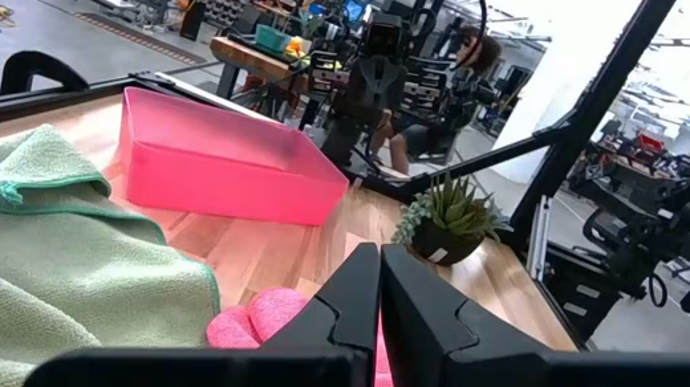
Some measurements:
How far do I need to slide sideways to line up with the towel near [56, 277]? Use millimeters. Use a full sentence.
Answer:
The lateral move that lines the hand up with the towel near [56, 277] is 198 mm left.
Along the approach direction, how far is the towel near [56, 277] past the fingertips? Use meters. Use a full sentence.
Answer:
The along-axis distance from the fingertips to the towel near [56, 277] works out to 0.141 m.
